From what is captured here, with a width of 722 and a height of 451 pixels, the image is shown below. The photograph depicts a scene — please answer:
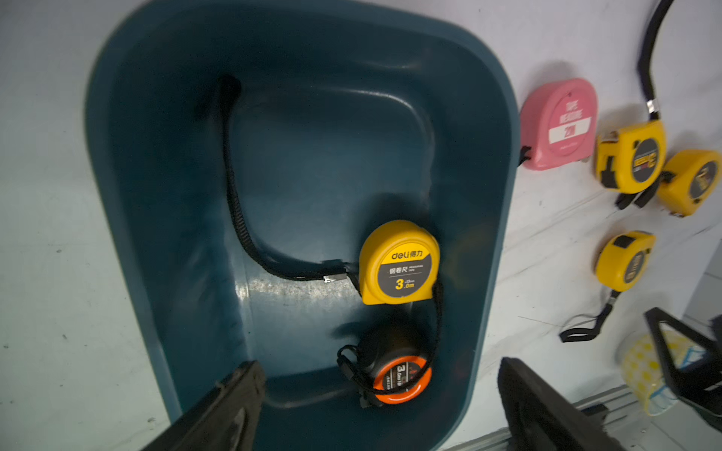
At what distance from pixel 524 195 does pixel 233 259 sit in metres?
0.231

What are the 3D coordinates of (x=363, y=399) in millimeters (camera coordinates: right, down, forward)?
(-5, 129, 200)

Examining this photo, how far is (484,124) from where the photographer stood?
13.9 cm

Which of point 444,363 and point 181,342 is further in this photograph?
point 444,363

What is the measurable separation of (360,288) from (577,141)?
0.192 m

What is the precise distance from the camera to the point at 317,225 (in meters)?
0.166

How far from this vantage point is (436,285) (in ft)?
0.602

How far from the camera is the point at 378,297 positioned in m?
0.169

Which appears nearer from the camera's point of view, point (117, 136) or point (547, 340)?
point (117, 136)

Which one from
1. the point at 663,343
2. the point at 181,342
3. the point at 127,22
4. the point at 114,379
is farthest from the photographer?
the point at 663,343

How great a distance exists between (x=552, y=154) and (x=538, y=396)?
6.71 inches

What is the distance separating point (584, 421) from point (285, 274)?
0.495 ft

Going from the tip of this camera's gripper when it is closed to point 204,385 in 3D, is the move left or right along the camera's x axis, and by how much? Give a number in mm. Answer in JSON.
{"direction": "left", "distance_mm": 84}

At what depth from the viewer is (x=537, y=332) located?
0.294 meters

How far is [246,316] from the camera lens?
0.171 meters

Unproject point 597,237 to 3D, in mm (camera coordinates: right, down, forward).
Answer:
(245, 12, 272)

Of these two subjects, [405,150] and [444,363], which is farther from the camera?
[444,363]

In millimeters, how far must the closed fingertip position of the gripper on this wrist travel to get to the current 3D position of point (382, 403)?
124

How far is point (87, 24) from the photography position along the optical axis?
4.25 inches

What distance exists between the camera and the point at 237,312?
0.548 feet

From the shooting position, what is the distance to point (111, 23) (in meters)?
0.110

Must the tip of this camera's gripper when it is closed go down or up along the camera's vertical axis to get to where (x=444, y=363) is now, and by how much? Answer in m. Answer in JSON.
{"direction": "down", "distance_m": 0.047}

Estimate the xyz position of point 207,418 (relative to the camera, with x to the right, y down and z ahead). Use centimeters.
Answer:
(-4.6, 5.1, 7.1)

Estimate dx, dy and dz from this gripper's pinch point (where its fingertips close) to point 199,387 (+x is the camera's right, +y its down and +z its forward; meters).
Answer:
(-0.083, 0.024, 0.028)

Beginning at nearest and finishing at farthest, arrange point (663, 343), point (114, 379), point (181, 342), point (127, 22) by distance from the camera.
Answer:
1. point (127, 22)
2. point (181, 342)
3. point (114, 379)
4. point (663, 343)

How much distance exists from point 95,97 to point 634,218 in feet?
1.408

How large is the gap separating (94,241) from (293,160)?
0.111m
